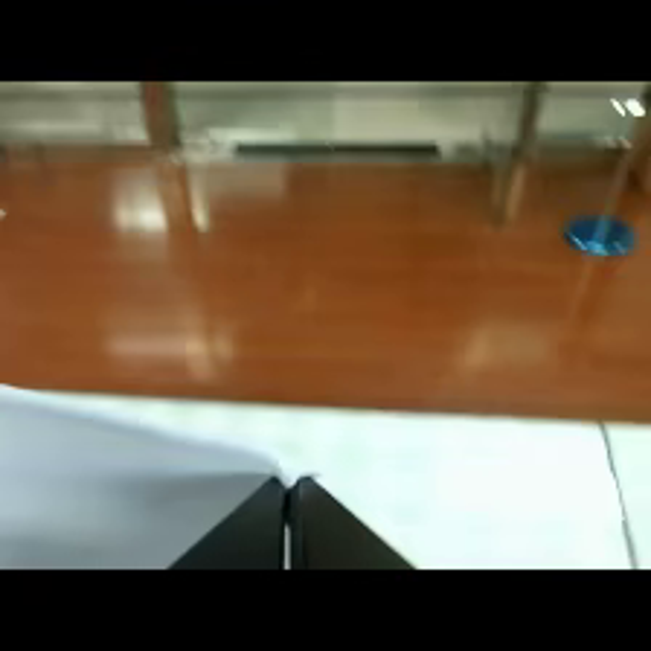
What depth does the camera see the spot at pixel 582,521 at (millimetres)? 666 millimetres
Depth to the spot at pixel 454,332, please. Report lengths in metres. 0.901 metres
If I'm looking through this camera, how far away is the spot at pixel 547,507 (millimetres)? 683 millimetres
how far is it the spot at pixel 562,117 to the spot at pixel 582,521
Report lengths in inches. 36.4 inches
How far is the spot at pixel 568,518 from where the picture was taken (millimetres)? 670 millimetres
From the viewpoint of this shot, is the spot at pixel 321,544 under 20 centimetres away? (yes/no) yes
